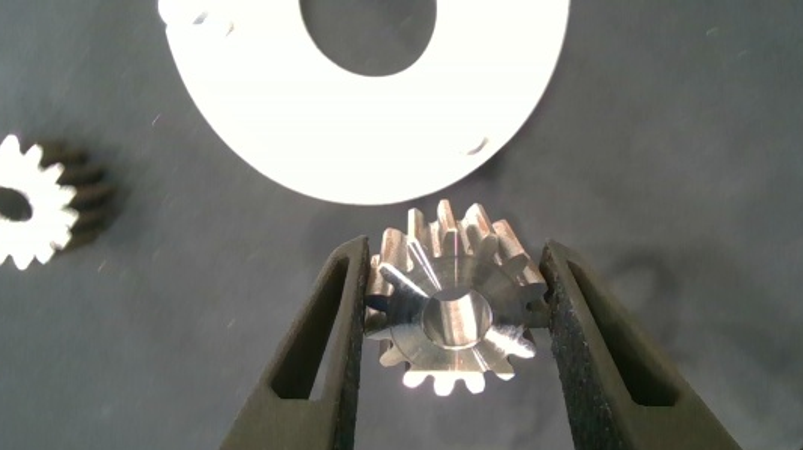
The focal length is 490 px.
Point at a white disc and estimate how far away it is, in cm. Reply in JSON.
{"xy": [368, 91], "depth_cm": 17.2}
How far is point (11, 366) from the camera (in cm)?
20.1
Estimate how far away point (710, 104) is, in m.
0.186
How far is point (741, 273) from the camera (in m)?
0.206
